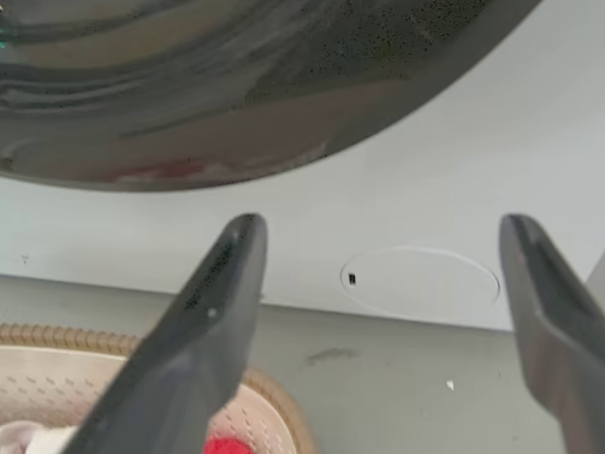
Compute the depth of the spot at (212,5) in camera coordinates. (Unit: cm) Somewhere near 23.2 centimeters.
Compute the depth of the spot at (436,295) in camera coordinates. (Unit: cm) Somewhere near 42.2 centimeters.
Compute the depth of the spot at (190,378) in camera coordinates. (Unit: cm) Somewhere near 9.3 centimeters.
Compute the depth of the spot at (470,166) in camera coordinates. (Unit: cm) Somewhere near 30.5 centimeters.
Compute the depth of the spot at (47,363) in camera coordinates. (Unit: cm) Somewhere near 37.5 centimeters.
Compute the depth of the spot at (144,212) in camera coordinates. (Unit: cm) Somewhere near 41.1 centimeters.
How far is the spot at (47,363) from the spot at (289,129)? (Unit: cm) Looks like 22.7 centimeters.
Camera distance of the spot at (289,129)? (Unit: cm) Approximately 24.8 centimeters.
